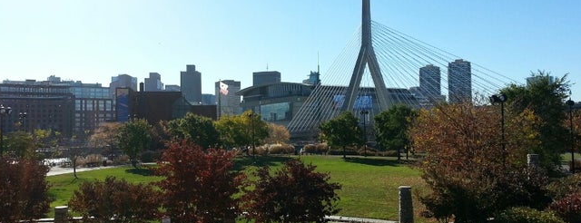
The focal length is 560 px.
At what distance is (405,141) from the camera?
51665 millimetres

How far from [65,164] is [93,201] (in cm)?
4775

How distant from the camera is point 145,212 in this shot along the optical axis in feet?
49.7

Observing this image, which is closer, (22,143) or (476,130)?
(476,130)

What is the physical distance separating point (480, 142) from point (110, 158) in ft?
170

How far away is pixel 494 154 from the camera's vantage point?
75.9ft

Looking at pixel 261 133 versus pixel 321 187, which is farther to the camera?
pixel 261 133

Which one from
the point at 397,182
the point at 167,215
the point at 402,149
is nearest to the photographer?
the point at 167,215

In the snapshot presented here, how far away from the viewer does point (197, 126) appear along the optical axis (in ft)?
180

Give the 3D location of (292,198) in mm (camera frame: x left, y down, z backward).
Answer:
(-62, 2380, -15302)

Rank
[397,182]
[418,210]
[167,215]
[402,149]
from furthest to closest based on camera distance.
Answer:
1. [402,149]
2. [397,182]
3. [418,210]
4. [167,215]

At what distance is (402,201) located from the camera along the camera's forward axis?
17991 millimetres

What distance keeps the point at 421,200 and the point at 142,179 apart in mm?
26661

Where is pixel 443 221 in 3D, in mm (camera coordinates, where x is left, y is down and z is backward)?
(-4602, 3319, -16813)

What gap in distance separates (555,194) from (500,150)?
6772 millimetres

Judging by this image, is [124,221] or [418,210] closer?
[124,221]

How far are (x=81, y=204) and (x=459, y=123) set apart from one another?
1679 cm

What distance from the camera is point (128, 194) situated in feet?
48.5

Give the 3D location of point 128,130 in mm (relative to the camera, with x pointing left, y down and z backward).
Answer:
(15497, 1780, -53147)

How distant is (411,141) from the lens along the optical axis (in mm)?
42777

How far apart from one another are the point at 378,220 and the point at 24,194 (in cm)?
1165

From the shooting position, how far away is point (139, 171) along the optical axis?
149 ft

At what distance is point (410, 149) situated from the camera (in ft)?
164
